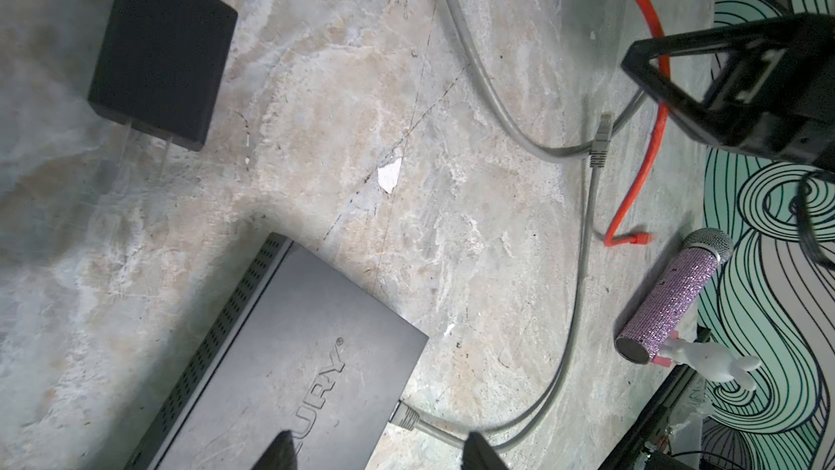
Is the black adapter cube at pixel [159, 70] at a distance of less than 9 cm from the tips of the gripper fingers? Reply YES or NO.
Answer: NO
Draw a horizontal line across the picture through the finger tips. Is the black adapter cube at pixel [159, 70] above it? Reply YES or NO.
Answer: YES
